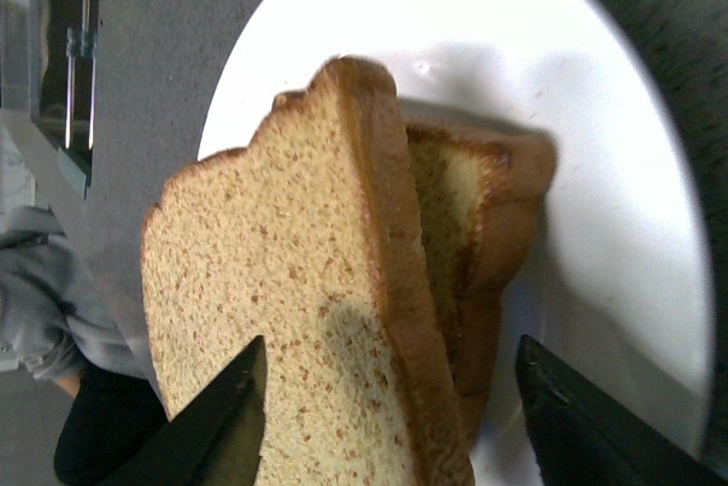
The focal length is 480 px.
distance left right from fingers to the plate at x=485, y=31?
Something like 2.7 cm right.
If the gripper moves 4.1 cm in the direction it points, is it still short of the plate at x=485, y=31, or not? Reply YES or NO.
YES
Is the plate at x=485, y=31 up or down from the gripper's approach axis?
Move the gripper up.
